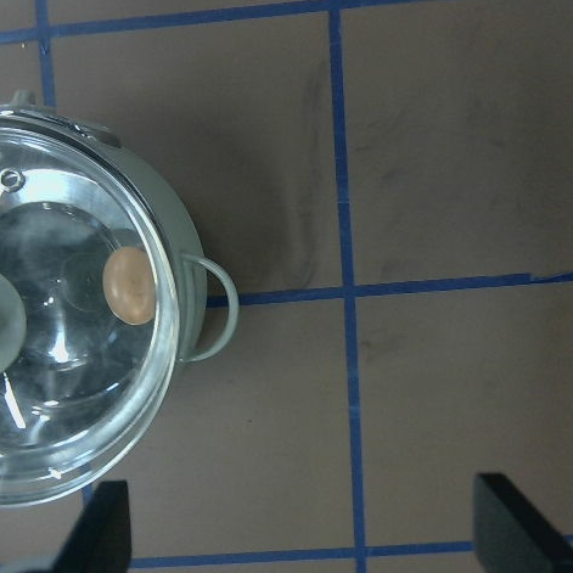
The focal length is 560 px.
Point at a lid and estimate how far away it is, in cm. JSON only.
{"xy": [21, 308], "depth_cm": 32.5}
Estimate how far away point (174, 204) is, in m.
0.414
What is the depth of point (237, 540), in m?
0.509
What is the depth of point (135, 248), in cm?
41.8
